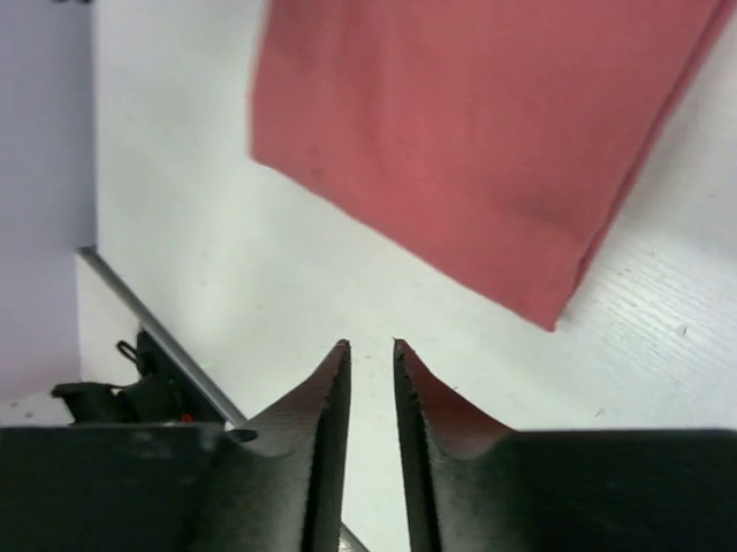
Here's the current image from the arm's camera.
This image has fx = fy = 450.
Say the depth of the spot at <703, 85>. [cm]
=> 19.5 cm
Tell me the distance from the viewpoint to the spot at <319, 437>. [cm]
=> 7.3 cm
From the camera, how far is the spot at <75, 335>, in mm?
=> 769 mm
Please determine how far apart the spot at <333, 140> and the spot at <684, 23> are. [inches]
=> 7.2 in
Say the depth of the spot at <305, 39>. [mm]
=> 284 mm
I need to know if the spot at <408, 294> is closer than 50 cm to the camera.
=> yes
